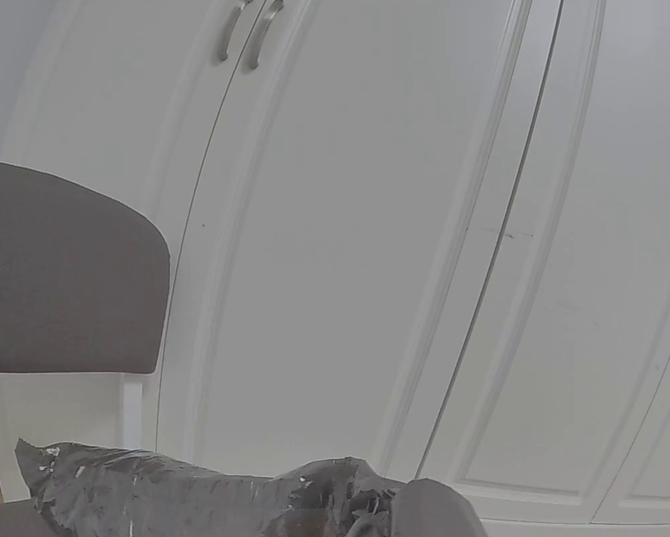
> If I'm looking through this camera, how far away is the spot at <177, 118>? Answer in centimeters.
~44.9 centimetres
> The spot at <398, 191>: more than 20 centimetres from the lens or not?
yes
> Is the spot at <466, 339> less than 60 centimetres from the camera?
yes
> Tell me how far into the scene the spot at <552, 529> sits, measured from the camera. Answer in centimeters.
~43.6 centimetres
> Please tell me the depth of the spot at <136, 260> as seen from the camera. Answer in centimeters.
~39.3 centimetres
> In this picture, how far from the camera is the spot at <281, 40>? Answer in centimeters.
~43.9 centimetres
